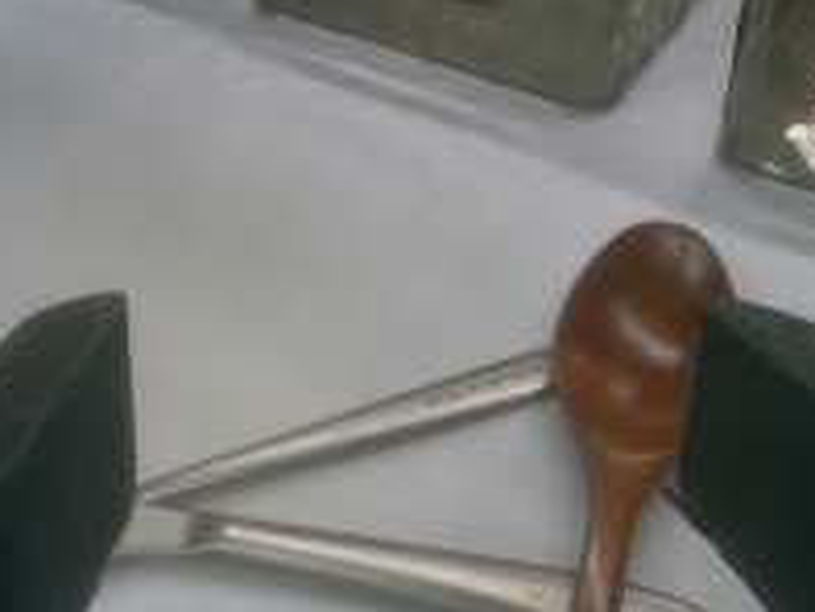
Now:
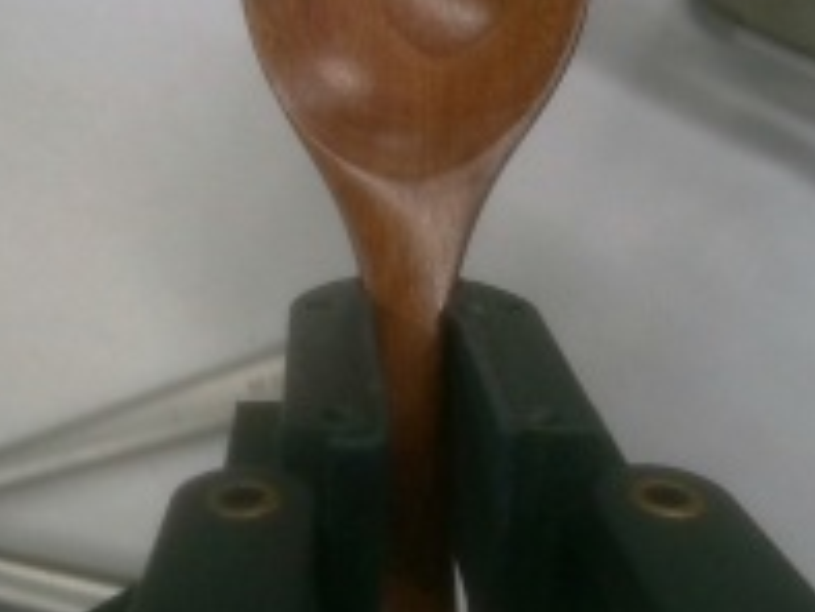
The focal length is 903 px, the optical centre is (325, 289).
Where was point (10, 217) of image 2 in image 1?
[229, 309]
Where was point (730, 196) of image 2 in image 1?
[771, 275]
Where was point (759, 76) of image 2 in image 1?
[778, 204]
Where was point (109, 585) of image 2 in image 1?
[325, 538]
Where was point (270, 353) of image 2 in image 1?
[439, 385]
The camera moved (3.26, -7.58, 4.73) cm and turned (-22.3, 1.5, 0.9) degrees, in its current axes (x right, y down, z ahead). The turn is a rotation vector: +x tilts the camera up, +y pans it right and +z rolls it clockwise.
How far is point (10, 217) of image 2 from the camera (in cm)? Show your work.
Same point in image 1: (229, 309)
Lens distortion: small
With the camera's turn undone = (229, 309) rotated by (22.3, -1.5, -0.9) degrees = (194, -57)
Shift in y = -57 − 217 = -274 px
Pixels from centre = -57 − 289 = -346 px
Depth = (focal length × move down − pixels from centre × move ahead) ÷ shift = (903 × (-7.58) − (-346) × 4.73) ÷ (-274) = (-6844.74 − (-1636.58)) ÷ (-274) = -5208.16 ÷ (-274) = 19.0 cm
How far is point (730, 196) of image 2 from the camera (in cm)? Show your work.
Same point in image 1: (771, 275)
Lens distortion: small
With the camera's turn undone = (771, 275) rotated by (22.3, -1.5, -0.9) degrees = (776, -103)
Shift in y = -103 − 196 = -299 px
Pixels from centre = -103 − 289 = -392 px
Depth = (focal length × move down − pixels from centre × move ahead) ÷ shift = (903 × (-7.58) − (-392) × 4.73) ÷ (-299) = (-6844.74 − (-1854.16)) ÷ (-299) = -4990.58 ÷ (-299) = 16.7 cm
